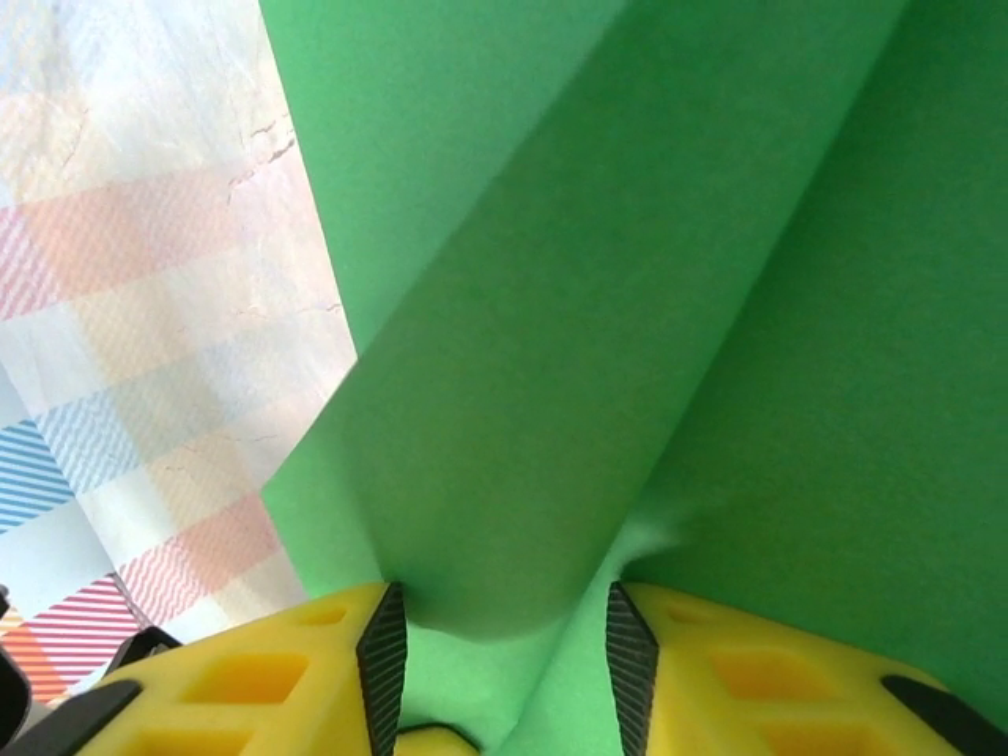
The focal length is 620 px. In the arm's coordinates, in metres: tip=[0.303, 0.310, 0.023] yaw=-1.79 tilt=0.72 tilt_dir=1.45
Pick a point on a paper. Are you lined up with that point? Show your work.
Paper: pixel (630, 237)
Spot straight below the gripper: (506, 613)
Offset right in the picture ≈ 0.013 m
Offset up in the picture ≈ 0.059 m
Picture right, in the arm's axes = (cos(yaw), sin(yaw)) = (cos(-1.79), sin(-1.79)) = (-0.217, -0.976)
Picture up, in the arm's axes = (-sin(yaw), cos(yaw)) = (0.976, -0.217)
Move = offset right × picture right + offset up × picture up = 0.013 × (-0.217, -0.976) + 0.059 × (0.976, -0.217) = (0.055, -0.025) m
Goal = tip + move = (0.303, 0.310) + (0.055, -0.025) = (0.358, 0.285) m
Length of the move = √(0.055² + (-0.025)²) = 0.060 m
Lined up (within 0.02 m)? 0.060 ≥ 0.02, so no
